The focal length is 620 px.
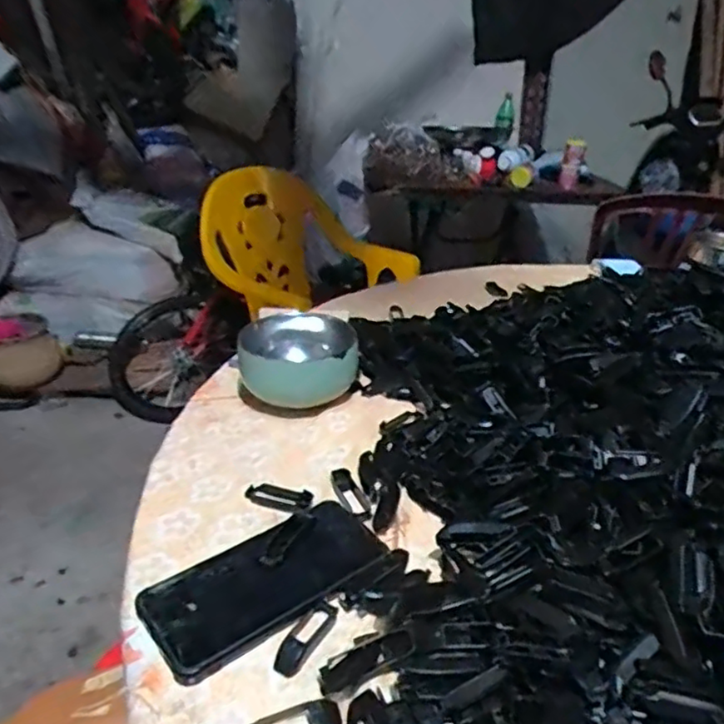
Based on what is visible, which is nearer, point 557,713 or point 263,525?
point 557,713

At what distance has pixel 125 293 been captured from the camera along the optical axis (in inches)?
89.37

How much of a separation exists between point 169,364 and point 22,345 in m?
0.469

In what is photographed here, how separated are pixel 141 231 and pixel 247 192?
0.633 m

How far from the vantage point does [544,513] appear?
443mm

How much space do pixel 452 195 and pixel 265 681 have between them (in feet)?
6.837

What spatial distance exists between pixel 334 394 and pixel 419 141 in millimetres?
1691

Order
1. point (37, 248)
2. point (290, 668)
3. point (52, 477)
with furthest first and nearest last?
1. point (37, 248)
2. point (52, 477)
3. point (290, 668)

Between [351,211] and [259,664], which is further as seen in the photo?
[351,211]

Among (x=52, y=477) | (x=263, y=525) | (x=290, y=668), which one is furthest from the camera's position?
(x=52, y=477)

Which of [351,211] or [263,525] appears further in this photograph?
[351,211]

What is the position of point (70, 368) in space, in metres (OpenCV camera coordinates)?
(-1.005, 0.022, 2.140)

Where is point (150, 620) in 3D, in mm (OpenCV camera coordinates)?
(-134, 164, 393)

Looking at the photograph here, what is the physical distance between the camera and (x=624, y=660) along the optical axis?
1.112 feet

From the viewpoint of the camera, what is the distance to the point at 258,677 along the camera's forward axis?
1.225ft

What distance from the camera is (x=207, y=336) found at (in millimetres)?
2183

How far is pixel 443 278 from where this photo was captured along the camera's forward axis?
103.1 cm

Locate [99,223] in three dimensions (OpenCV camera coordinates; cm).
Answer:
(-91.5, -48.3, 216.5)

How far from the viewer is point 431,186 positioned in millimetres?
2170

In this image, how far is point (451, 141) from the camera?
210.8 centimetres

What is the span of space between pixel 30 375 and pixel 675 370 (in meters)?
2.100

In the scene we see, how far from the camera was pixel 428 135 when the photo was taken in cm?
208.5

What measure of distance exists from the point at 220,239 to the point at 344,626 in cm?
135.9
